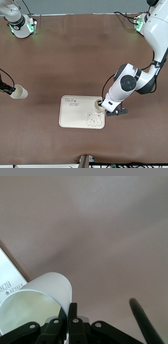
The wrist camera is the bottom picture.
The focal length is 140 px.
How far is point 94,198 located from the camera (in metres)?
0.352

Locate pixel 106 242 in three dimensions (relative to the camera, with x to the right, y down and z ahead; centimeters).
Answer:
(6.5, -5.1, 39.2)

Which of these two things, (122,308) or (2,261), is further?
(122,308)

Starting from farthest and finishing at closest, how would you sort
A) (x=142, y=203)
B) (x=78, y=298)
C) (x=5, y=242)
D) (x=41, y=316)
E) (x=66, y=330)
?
1. (x=78, y=298)
2. (x=5, y=242)
3. (x=142, y=203)
4. (x=41, y=316)
5. (x=66, y=330)

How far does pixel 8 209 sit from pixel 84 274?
0.947 ft

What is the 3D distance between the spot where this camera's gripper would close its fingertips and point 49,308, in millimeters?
45

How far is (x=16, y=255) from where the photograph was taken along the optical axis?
41.3cm

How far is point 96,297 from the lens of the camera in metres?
0.458

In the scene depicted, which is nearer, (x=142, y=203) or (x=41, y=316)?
(x=41, y=316)

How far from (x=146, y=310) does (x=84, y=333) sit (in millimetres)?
446

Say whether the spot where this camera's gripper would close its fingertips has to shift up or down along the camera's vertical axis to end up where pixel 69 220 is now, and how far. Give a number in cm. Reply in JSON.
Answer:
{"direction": "up", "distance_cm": 16.9}

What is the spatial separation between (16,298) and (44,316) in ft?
0.160

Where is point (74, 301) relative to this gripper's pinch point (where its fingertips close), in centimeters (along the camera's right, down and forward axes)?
(-1.4, 8.2, 30.3)

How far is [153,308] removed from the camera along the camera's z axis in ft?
1.532

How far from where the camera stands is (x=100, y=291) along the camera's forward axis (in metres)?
0.449

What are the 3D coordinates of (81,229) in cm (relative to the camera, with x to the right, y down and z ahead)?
(-0.6, -8.6, 38.1)

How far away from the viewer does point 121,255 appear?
40.5cm

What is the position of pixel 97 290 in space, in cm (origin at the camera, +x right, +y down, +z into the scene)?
(4.3, 10.0, 44.8)

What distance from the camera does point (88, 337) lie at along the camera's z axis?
0.348 feet

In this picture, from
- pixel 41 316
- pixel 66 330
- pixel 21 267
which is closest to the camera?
pixel 66 330

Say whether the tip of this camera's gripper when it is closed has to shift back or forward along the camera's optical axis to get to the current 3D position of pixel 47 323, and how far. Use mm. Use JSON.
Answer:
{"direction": "back", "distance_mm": 42}

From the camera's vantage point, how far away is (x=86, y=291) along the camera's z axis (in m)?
0.451

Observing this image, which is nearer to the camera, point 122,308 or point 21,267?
point 21,267

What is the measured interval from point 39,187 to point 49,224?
0.309 feet

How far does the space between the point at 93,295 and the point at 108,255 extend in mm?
150

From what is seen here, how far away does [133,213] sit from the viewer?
0.363 metres

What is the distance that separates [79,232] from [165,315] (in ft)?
1.347
